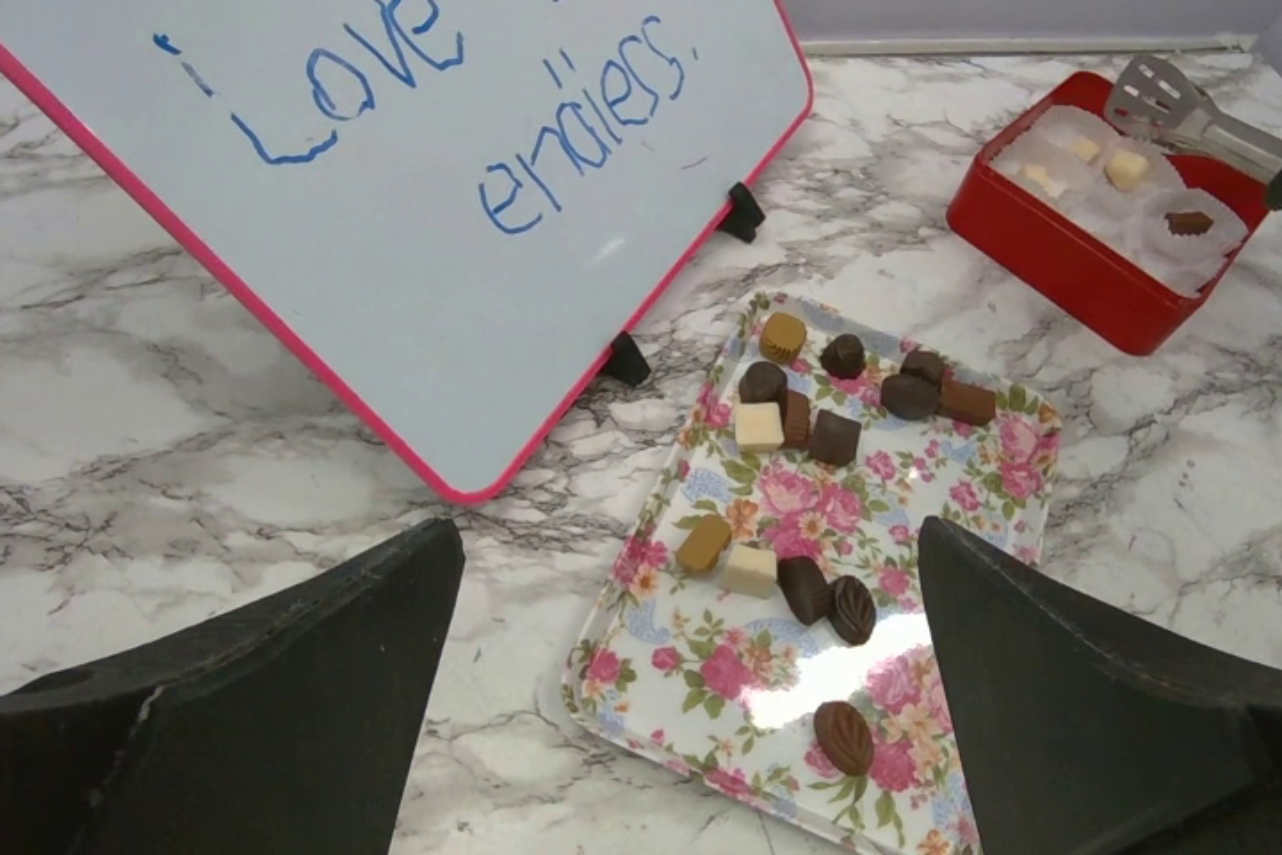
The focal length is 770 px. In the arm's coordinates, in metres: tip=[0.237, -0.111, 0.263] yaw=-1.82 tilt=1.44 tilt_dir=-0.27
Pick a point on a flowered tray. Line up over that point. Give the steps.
Flowered tray: pixel (698, 672)
Spot straight below the gripper: (629, 764)
Gap right in the image ≈ 0.031 m
Gap up in the image ≈ 0.043 m
Image right, in the arm's axes = (cos(yaw), sin(yaw)) = (cos(-1.82), sin(-1.82)) = (-0.247, -0.969)
Image up, in the arm's axes = (-sin(yaw), cos(yaw)) = (0.969, -0.247)
Move = gap right × image right + gap up × image up = 0.031 × (-0.247, -0.969) + 0.043 × (0.969, -0.247) = (0.034, -0.041) m
Target = tip + move = (0.237, -0.111) + (0.034, -0.041) = (0.271, -0.152) m
Distance to move = √(0.034² + (-0.041)²) = 0.053 m
Lined up before moving (within 0.02 m)? 0.053 ≥ 0.02, so no
